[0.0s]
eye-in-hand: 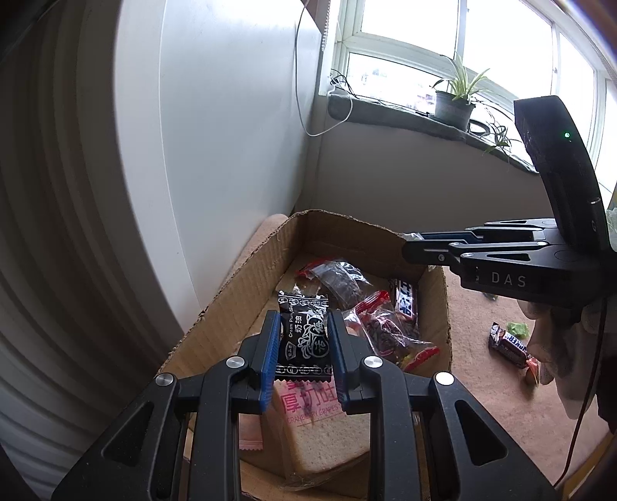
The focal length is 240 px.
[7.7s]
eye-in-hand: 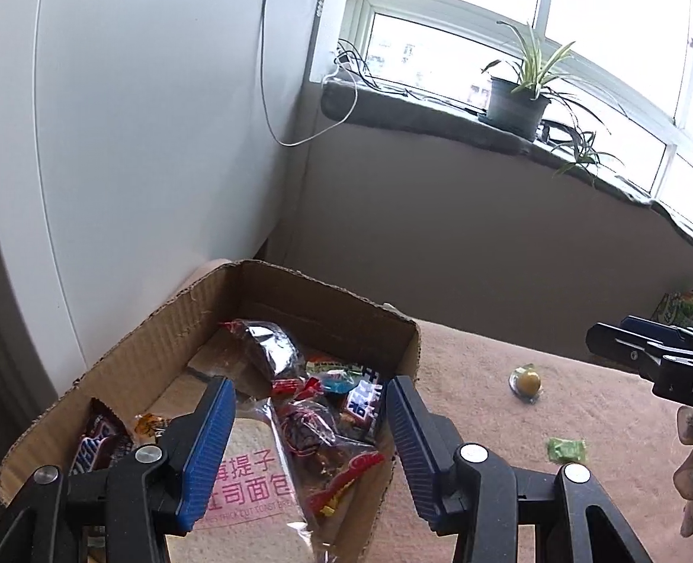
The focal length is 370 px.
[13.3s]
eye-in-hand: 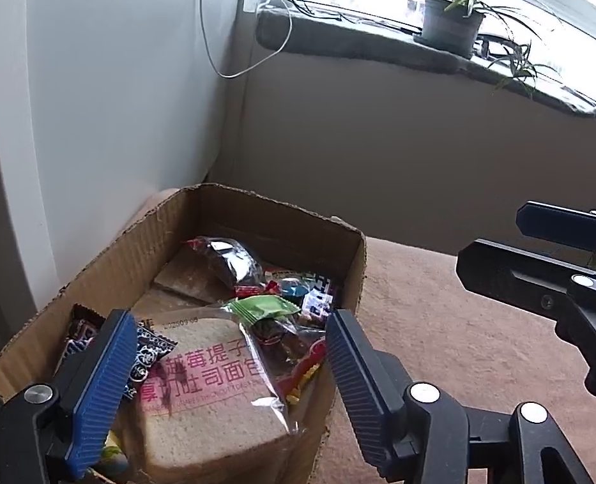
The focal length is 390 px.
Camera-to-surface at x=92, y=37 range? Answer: The range from the camera to the surface at x=92, y=37 is 23.1 cm.
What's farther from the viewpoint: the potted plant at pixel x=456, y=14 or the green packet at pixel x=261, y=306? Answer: Of the potted plant at pixel x=456, y=14 and the green packet at pixel x=261, y=306, the one with the larger depth is the potted plant.
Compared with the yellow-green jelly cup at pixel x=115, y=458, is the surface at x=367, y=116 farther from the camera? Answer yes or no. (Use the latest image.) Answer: Yes.
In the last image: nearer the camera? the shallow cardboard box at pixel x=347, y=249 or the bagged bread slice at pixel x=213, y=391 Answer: Measured from the camera, the closer of the shallow cardboard box at pixel x=347, y=249 and the bagged bread slice at pixel x=213, y=391 is the bagged bread slice.
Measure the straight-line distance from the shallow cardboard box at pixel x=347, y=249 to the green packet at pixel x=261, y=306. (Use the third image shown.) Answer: The distance of the shallow cardboard box at pixel x=347, y=249 from the green packet at pixel x=261, y=306 is about 11.3 cm.
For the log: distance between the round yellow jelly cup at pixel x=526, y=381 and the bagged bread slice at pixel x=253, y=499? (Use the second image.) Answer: The distance of the round yellow jelly cup at pixel x=526, y=381 from the bagged bread slice at pixel x=253, y=499 is about 28.1 cm.
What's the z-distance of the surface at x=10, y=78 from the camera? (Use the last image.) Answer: From the lens, the surface at x=10, y=78 is about 15.0 cm away.
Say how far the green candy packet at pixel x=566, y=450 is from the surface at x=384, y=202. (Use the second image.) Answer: The green candy packet at pixel x=566, y=450 and the surface at x=384, y=202 are 60.2 cm apart.
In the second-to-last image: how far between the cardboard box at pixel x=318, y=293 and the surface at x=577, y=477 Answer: The distance from the cardboard box at pixel x=318, y=293 to the surface at x=577, y=477 is 24.6 cm.
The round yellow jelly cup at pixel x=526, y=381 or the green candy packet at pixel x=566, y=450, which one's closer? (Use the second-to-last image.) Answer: Comparing the green candy packet at pixel x=566, y=450 with the round yellow jelly cup at pixel x=526, y=381, the nearer to the camera is the green candy packet.
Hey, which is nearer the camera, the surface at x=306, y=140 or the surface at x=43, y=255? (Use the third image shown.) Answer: Of the surface at x=43, y=255 and the surface at x=306, y=140, the one nearer the lens is the surface at x=43, y=255.
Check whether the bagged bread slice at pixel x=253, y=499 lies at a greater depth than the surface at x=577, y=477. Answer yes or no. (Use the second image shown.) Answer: Yes.
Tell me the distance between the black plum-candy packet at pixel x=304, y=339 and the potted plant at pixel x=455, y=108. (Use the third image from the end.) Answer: As the crow flies, the black plum-candy packet at pixel x=304, y=339 to the potted plant at pixel x=455, y=108 is 83.4 cm.
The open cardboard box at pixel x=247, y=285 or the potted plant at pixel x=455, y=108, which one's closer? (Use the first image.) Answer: Weighing the potted plant at pixel x=455, y=108 against the open cardboard box at pixel x=247, y=285 for camera distance, the nearer is the open cardboard box.
